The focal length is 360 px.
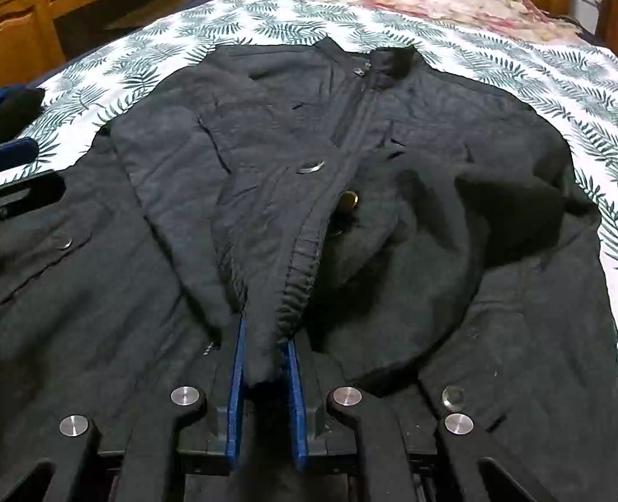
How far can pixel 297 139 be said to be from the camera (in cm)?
35.5

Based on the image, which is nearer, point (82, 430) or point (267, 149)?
point (82, 430)

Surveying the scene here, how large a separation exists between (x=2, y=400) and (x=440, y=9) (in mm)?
1272

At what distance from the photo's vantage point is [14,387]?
0.532ft

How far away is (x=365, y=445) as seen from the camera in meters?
0.06

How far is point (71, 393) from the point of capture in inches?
6.58

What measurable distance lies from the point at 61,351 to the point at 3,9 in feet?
3.92

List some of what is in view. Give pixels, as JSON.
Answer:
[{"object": "sleeve", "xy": [285, 298]}]

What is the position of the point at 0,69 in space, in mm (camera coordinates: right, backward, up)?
(-939, -710, 562)

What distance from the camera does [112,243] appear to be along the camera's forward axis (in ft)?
0.82

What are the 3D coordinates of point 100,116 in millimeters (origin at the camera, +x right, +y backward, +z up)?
(-279, -409, 182)

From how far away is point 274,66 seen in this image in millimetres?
470

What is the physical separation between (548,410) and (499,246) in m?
0.12

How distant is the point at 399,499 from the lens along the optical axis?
0.05 meters

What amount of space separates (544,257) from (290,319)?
0.791ft

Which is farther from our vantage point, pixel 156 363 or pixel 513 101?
pixel 513 101

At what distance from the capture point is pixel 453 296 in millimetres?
198

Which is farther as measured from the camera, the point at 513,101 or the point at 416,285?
the point at 513,101
